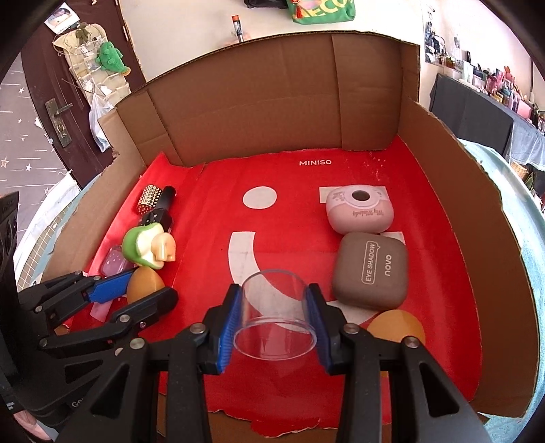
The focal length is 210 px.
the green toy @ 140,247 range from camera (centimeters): 13.1
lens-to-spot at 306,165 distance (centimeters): 21.2
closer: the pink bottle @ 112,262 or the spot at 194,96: pink bottle @ 112,262
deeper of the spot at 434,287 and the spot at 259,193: spot at 259,193
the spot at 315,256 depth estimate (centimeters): 14.5
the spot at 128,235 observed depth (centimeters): 13.7
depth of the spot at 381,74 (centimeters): 13.4
